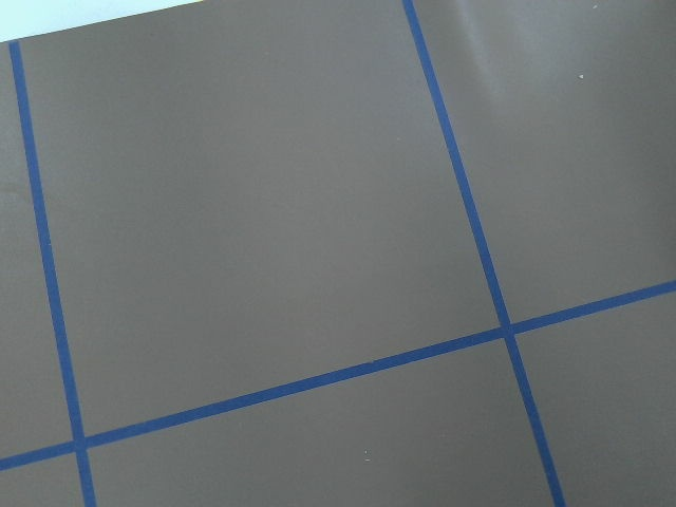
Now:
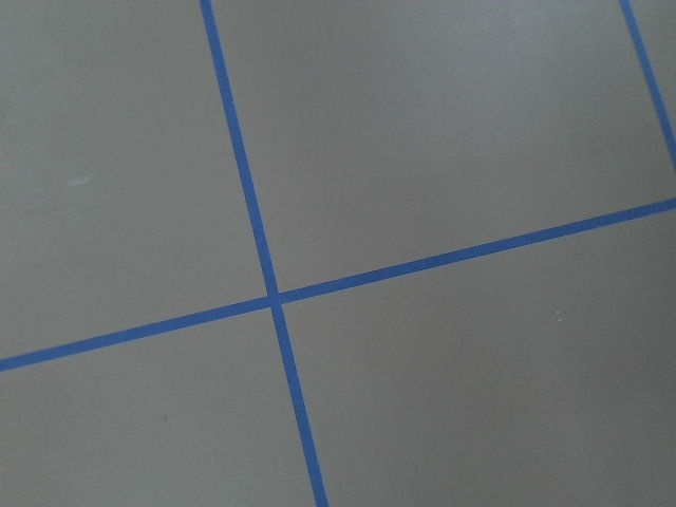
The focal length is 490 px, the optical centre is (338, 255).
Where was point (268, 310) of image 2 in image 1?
[73, 454]
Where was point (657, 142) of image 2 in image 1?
[474, 272]
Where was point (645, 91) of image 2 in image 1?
[463, 221]
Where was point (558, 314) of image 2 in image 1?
[367, 453]
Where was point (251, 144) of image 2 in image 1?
[64, 285]
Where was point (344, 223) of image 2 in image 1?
[153, 364]
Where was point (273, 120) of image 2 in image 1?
[86, 261]
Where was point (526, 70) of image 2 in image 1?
[342, 203]
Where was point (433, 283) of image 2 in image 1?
[241, 424]
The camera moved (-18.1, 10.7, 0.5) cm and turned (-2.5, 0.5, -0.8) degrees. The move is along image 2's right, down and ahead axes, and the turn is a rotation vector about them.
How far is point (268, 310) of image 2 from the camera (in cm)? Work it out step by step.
Match in image 1: (73, 454)
Lens distortion: small
Corrected for the turn = (73, 454) rotated by (2.5, -0.5, 0.8) degrees = (69, 427)
Parallax in x = 69 - 268 = -199 px
Pixels from centre = 69 - 338 = -269 px
Depth = (focal length * move right - pixels from centre * move ahead) / parallax = (490 * (-18.1) - (-269) * 0.5) / (-199) = (-8869 - (-134.5)) / (-199) = -8734.5 / (-199) = 43.9 cm
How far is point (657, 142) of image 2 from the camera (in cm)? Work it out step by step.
Match in image 1: (474, 272)
Lens distortion: small
Corrected for the turn = (474, 272) rotated by (2.5, -0.5, 0.8) degrees = (469, 252)
Parallax in x = 469 - 657 = -188 px
Pixels from centre = 469 - 338 = 131 px
Depth = (focal length * move right - pixels from centre * move ahead) / parallax = (490 * (-18.1) - 131 * 0.5) / (-188) = (-8869 - 65.5) / (-188) = -8934.5 / (-188) = 47.5 cm
